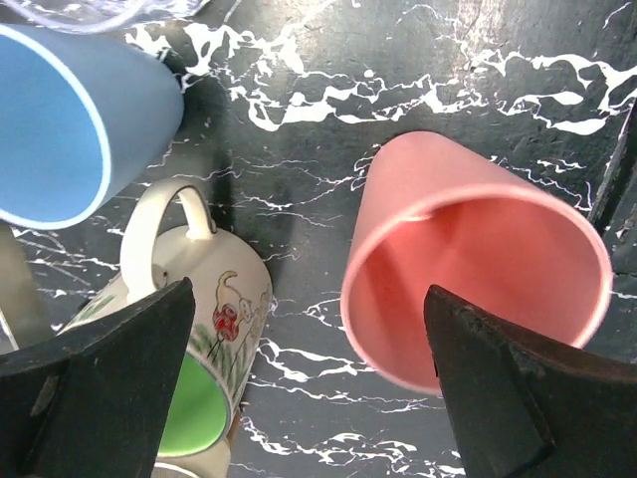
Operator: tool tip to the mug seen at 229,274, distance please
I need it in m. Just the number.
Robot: 0.103
